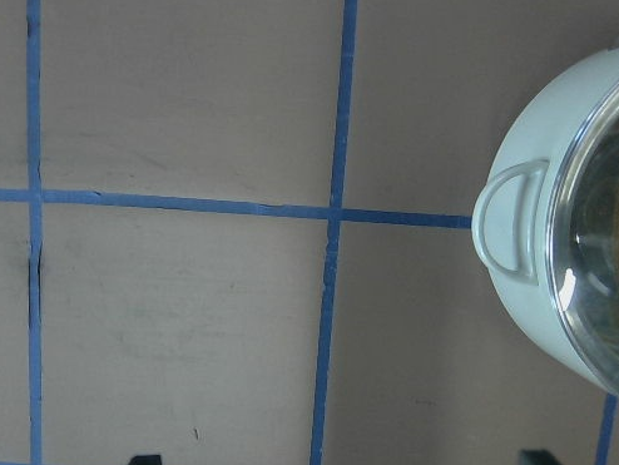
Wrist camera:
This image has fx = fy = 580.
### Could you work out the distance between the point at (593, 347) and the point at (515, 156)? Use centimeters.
Best guess: 13.1 centimeters.

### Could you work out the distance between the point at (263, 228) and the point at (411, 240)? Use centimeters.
Best guess: 11.8 centimeters.

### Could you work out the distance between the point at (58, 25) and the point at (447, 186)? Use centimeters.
Best guess: 32.3 centimeters.

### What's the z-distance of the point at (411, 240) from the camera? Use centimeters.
46.2 centimeters, roughly.

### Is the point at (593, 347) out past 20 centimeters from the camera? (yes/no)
Yes

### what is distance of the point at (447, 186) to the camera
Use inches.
It's about 18.0 inches away.

